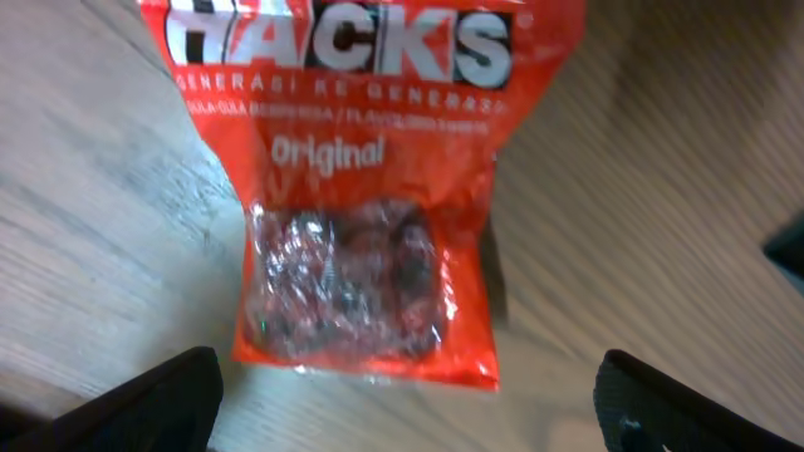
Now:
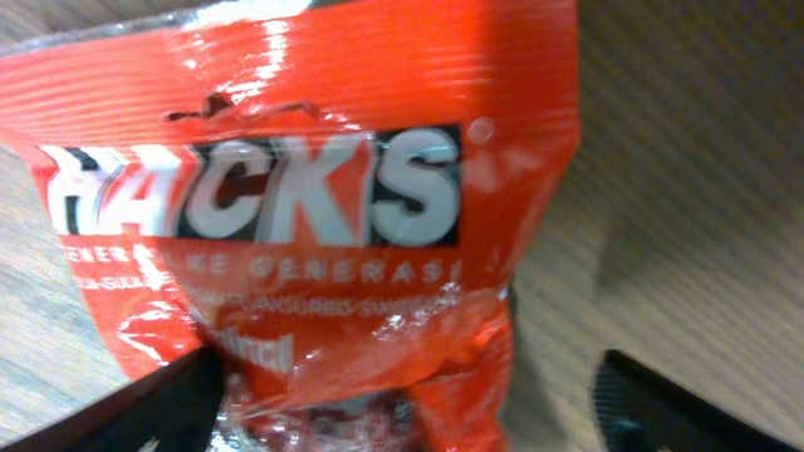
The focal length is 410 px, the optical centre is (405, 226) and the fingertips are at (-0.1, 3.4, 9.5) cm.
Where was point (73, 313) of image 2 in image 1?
[127, 170]
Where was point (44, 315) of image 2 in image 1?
[102, 172]
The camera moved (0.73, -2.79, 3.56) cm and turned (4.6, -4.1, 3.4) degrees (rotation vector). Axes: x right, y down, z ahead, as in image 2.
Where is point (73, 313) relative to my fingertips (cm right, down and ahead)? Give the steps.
Same point in image 1: (127, 170)
Lens distortion: small
Without the rotation = (127, 170) rotated by (-4.6, 4.1, -3.4) degrees = (168, 220)
Disparity in x = 168 − 73 = 95 px
Pixels from centre = 168 − 405 = -237 px
Depth = (focal length × move right − pixels from centre × move ahead) / disparity = (410 × 0.73 − (-237) × 3.56) / 95 = (299.3 − (-843.72)) / 95 = 1143.02 / 95 = 12.0 cm
Right of the camera ≈ -9.9 cm
Down from the camera ≈ 2.6 cm
Offset = (right, down, depth) − fingertips = (-9.9, 2.6, 12.0) − (-0.1, 3.4, 9.5) = (-9.8, -0.8, 2.5) cm
Is that point where the fingertips would close? no
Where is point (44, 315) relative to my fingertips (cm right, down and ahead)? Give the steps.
Same point in image 1: (102, 172)
Lens distortion: small
Without the rotation = (102, 172) rotated by (-4.6, 4.1, -3.4) degrees = (145, 223)
Disparity in x = 145 − 44 = 101 px
Pixels from centre = 145 − 405 = -260 px
Depth = (focal length × move right − pixels from centre × move ahead) / disparity = (410 × 0.73 − (-260) × 3.56) / 101 = (299.3 − (-925.6)) / 101 = 1224.9 / 101 = 12.1 cm
Right of the camera ≈ -10.8 cm
Down from the camera ≈ 2.7 cm
Offset = (right, down, depth) − fingertips = (-10.8, 2.7, 12.1) − (-0.1, 3.4, 9.5) = (-10.7, -0.7, 2.6) cm
Is that point where the fingertips would close? no
